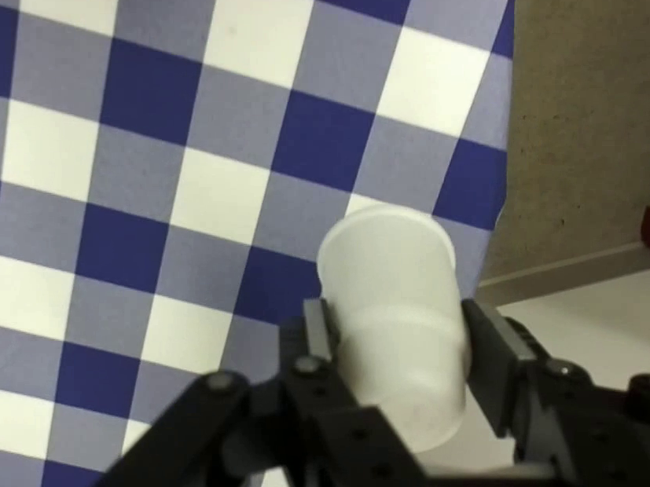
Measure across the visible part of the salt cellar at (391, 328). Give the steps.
Physical span ≈ 3.4 cm
Endpoints: (337, 337), (462, 317)
Apparent span = sqrt((462 - 337)^2 + (337 - 317)^2) = 127 px
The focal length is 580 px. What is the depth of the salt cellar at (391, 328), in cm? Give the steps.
Depth = focal length * physical span / apparent span = 580 * 3.4 / 127 = 15.5 cm
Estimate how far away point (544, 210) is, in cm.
106.7
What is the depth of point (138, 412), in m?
0.333
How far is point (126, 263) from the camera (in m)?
0.304
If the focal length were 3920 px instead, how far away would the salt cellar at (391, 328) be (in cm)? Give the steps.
Depth = focal length * physical span / apparent span = 3920 * 3.4 / 127 = 104.9 cm
